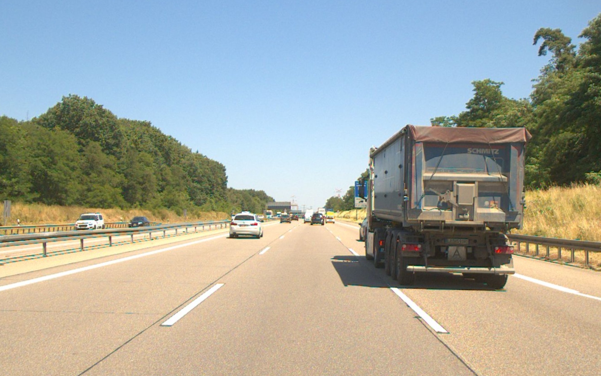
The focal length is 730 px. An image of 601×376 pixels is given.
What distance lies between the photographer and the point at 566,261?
2553cm

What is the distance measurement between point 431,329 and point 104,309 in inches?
199

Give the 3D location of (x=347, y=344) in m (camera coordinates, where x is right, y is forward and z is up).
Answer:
(0.55, 8.52, -1.75)

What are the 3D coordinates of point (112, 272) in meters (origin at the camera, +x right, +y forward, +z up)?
(-4.67, 18.11, -2.00)

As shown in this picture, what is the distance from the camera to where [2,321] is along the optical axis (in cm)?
986

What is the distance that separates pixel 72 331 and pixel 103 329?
421mm

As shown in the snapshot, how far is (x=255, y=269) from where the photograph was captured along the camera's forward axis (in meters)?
19.8

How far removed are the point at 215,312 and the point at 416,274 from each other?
5288mm

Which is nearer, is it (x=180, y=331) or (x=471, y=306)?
(x=180, y=331)

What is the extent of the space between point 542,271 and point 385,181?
17.7 ft

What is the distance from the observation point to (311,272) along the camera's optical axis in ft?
62.1

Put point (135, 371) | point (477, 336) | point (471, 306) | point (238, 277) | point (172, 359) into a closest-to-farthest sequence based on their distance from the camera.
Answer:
point (135, 371) → point (172, 359) → point (477, 336) → point (471, 306) → point (238, 277)

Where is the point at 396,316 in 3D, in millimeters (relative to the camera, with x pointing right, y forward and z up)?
(1451, 11003, -1856)

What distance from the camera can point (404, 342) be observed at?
8731mm

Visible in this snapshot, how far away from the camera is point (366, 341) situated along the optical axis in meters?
8.72

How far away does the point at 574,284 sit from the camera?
56.1 ft

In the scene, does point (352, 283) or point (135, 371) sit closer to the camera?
point (135, 371)

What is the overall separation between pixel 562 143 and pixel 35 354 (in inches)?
2452

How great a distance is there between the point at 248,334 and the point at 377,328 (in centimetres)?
178

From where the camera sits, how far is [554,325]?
10329 millimetres

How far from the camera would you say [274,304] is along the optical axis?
39.7 feet

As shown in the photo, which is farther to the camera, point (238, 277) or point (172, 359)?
point (238, 277)

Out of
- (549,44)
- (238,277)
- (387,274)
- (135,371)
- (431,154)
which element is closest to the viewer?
(135,371)
